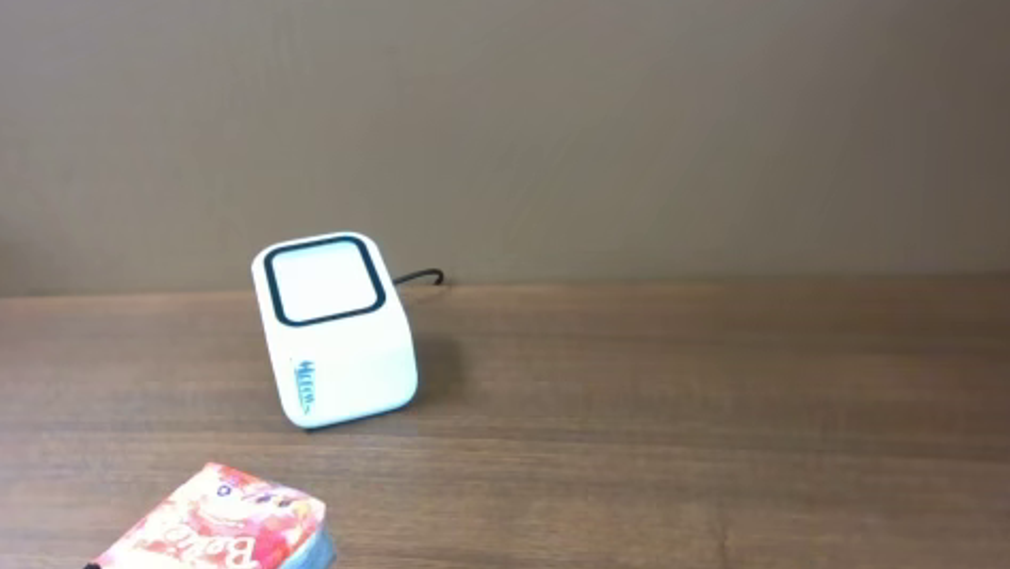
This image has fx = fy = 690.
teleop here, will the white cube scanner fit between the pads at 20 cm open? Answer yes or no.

yes

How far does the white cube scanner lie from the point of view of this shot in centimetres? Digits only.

43.2

